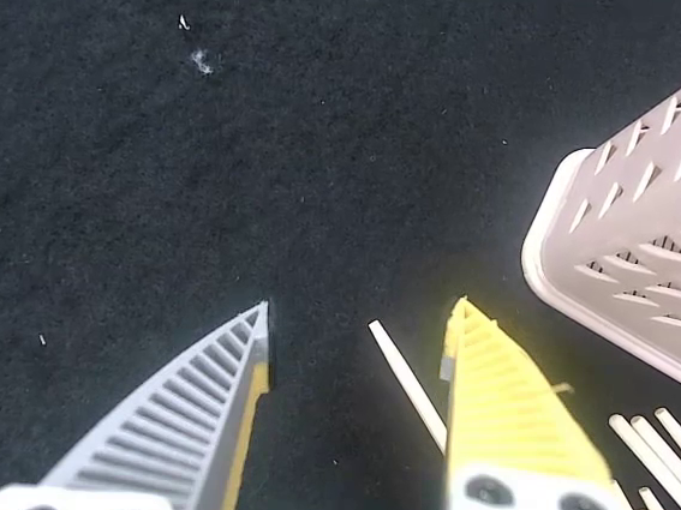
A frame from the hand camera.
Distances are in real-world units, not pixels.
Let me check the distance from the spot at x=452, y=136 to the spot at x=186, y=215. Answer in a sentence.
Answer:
The direct distance between the spot at x=452, y=136 and the spot at x=186, y=215 works out to 4.4 inches.
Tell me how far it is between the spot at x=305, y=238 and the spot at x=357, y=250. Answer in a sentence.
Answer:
The Euclidean distance from the spot at x=305, y=238 to the spot at x=357, y=250 measures 0.8 inches.
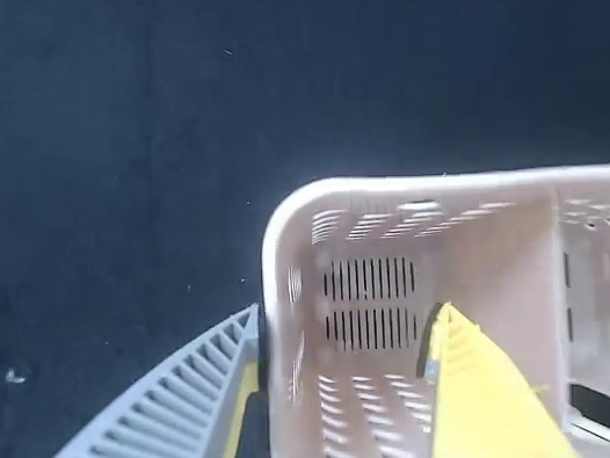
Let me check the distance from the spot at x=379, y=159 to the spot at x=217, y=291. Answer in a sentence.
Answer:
The direct distance between the spot at x=379, y=159 and the spot at x=217, y=291 works out to 4.4 inches.
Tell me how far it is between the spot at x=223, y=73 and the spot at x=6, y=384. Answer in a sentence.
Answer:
The Euclidean distance from the spot at x=223, y=73 to the spot at x=6, y=384 measures 7.8 inches.
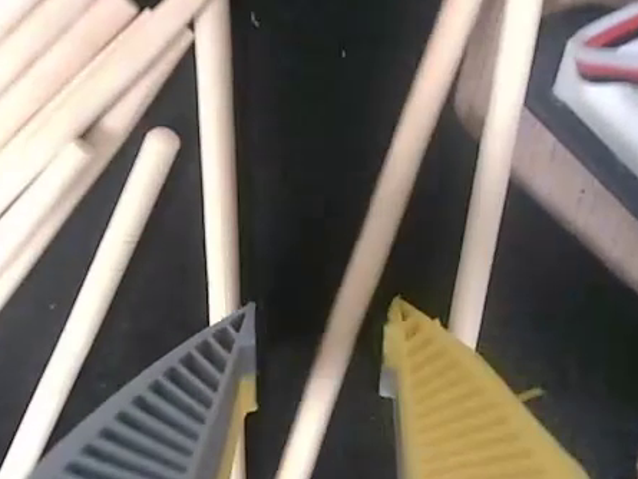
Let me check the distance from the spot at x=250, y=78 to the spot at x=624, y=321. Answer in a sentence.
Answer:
The direct distance between the spot at x=250, y=78 and the spot at x=624, y=321 works out to 3.4 inches.
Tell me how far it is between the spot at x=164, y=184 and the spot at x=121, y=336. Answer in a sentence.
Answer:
The Euclidean distance from the spot at x=164, y=184 to the spot at x=121, y=336 measures 1.3 inches.
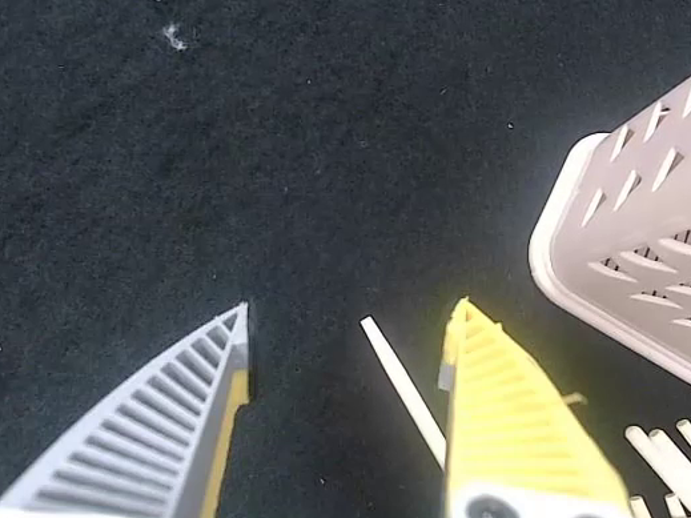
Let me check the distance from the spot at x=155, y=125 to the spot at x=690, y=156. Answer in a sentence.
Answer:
The direct distance between the spot at x=155, y=125 and the spot at x=690, y=156 works out to 6.2 inches.
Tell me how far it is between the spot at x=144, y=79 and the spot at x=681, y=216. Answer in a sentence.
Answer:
The Euclidean distance from the spot at x=144, y=79 to the spot at x=681, y=216 measures 6.6 inches.
